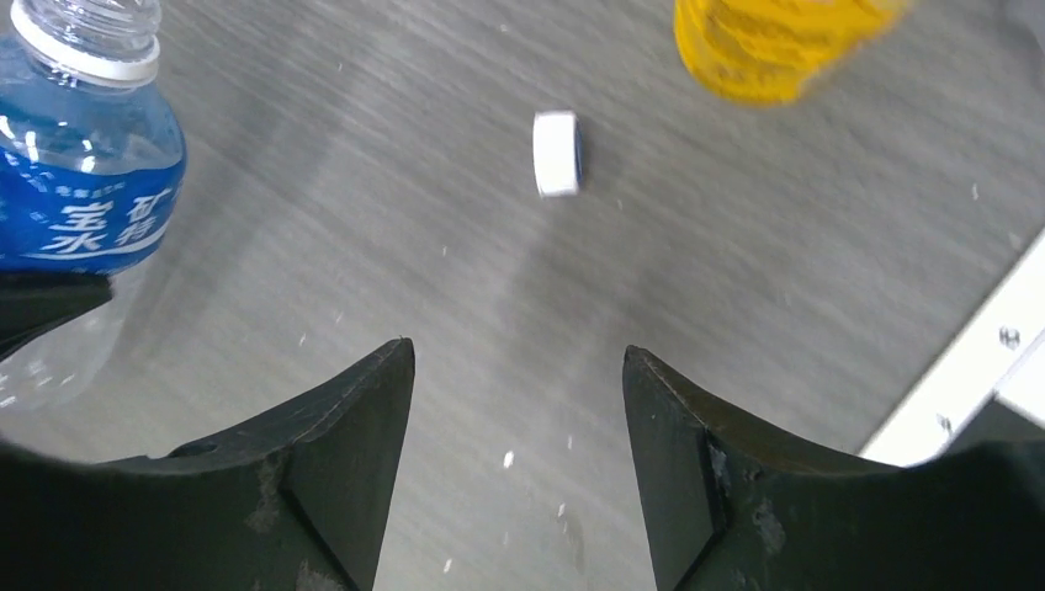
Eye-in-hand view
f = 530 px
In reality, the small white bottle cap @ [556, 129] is 0.018 meters wide.
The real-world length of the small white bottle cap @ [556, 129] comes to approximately 0.032 meters.
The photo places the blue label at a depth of 0.167 meters.
